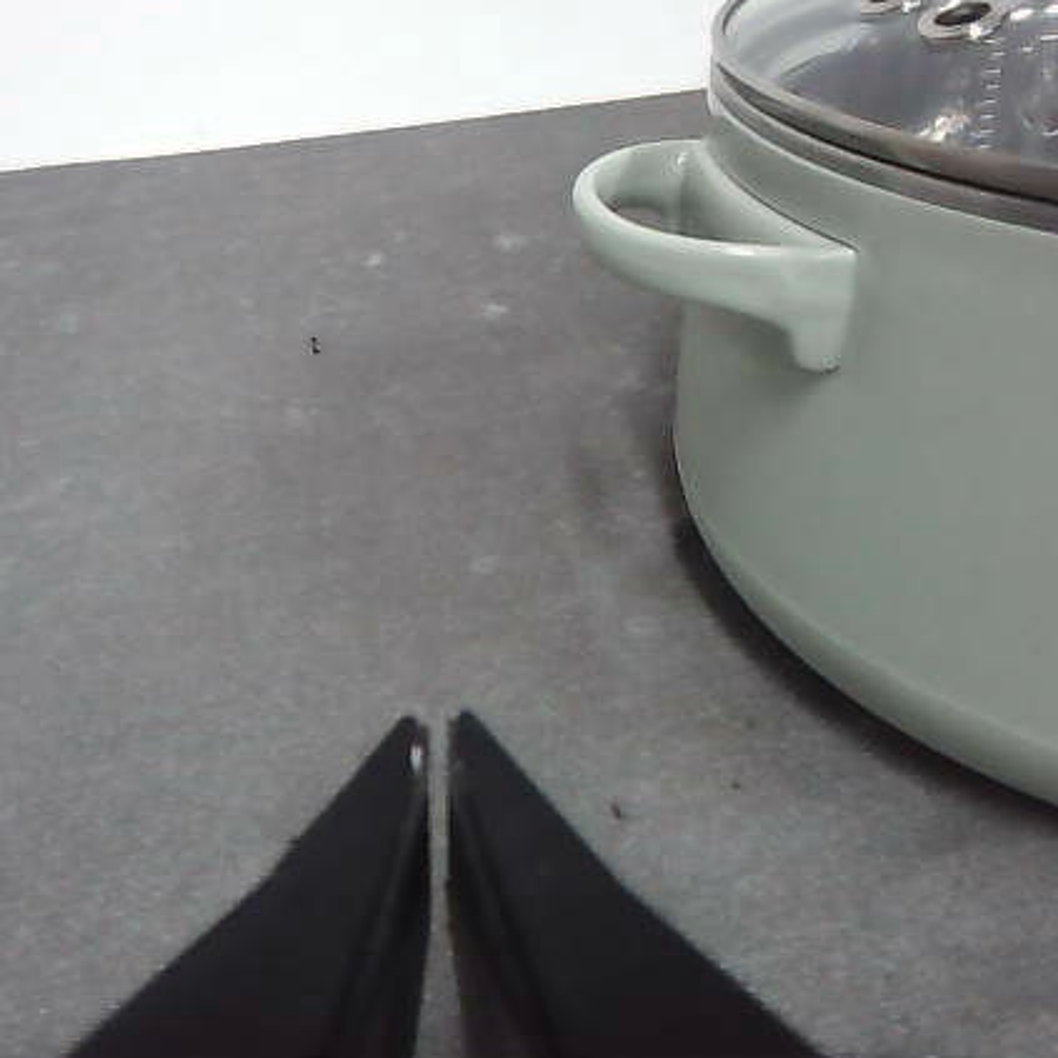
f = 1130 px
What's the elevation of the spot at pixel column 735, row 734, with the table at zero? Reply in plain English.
It's 0 mm up.
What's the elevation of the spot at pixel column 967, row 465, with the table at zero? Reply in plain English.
It's 91 mm up.
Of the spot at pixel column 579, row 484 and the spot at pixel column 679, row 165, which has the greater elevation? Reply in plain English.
It's the spot at pixel column 679, row 165.
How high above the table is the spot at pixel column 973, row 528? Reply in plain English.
It's 79 mm up.
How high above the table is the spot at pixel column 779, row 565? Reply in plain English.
It's 45 mm up.
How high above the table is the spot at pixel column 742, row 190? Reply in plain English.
Its height is 124 mm.
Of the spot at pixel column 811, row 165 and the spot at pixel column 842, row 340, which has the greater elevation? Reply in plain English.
The spot at pixel column 811, row 165 is higher.
